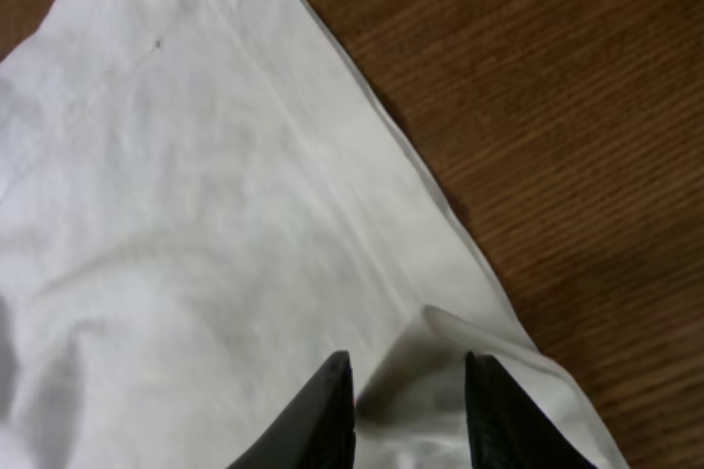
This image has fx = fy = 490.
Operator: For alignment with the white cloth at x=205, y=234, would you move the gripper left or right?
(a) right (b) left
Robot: (b) left
